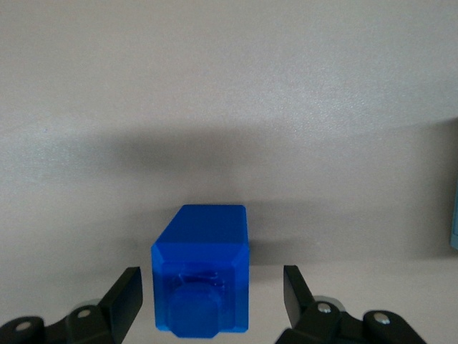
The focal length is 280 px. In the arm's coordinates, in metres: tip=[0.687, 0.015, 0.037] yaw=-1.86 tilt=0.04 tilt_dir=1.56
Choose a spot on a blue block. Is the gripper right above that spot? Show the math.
Blue block: at (201, 252)
Spot straight below the gripper: (214, 267)
Offset right in the image ~ -0.003 m
Offset up in the image ~ 0.020 m
Image right, in the arm's axes = (cos(yaw), sin(yaw)) = (cos(-1.86), sin(-1.86)) = (-0.285, -0.958)
Image up, in the arm's axes = (-sin(yaw), cos(yaw)) = (0.958, -0.285)
Move = offset right * image right + offset up * image up = -0.003 * (-0.285, -0.958) + 0.020 * (0.958, -0.285) = (0.020, -0.003) m
New position = tip + move = (0.687, 0.015) + (0.020, -0.003) = (0.707, 0.012) m
Distance to move = sqrt(0.020**2 + (-0.003)**2) = 0.02022 m
Lined up (within 0.02 m)? 0.02022 >= 0.02, so no
